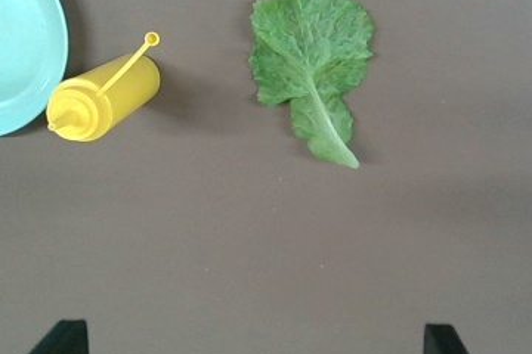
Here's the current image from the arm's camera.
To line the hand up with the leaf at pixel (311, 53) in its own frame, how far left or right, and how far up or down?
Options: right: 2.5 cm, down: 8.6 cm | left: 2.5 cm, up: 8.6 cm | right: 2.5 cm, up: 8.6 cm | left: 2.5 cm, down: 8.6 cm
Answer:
right: 2.5 cm, up: 8.6 cm
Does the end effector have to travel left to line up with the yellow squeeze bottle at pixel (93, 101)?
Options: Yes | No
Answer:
Yes
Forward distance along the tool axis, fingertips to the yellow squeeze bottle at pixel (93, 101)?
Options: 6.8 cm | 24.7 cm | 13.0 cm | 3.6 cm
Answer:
24.7 cm
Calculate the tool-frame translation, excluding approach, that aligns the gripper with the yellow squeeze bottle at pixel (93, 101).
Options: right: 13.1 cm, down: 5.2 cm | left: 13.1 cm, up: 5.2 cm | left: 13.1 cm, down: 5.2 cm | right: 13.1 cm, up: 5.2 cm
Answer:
left: 13.1 cm, up: 5.2 cm
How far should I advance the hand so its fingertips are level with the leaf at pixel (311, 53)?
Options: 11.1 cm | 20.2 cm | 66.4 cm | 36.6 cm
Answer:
36.6 cm
